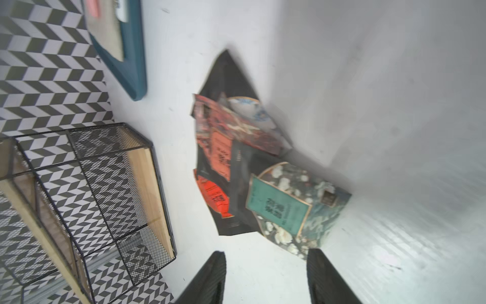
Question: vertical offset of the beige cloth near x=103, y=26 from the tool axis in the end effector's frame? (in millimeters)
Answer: Up 138 mm.

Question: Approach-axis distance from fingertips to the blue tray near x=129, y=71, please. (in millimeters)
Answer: Roughly 227 mm.

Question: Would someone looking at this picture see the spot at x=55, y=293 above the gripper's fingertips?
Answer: No.

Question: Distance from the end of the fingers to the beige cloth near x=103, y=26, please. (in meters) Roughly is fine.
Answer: 0.36 m.

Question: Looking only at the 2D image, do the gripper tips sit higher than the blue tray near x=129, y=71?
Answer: No.

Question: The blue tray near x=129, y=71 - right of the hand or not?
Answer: no

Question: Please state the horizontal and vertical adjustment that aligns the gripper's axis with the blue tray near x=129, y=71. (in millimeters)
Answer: Left 193 mm and up 83 mm.

